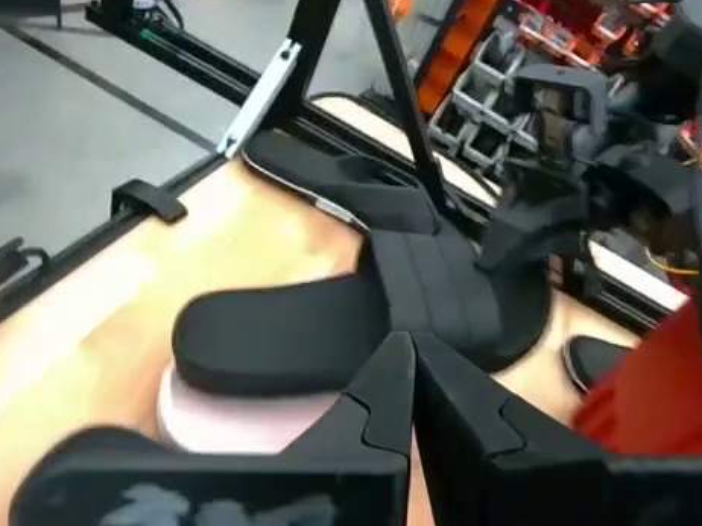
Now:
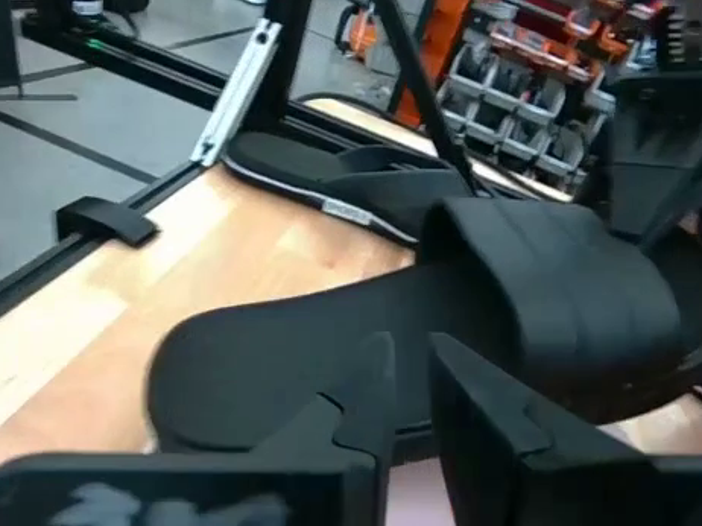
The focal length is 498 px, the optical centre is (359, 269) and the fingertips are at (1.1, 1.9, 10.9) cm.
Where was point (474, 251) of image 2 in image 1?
[379, 272]
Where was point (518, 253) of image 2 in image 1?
[406, 275]
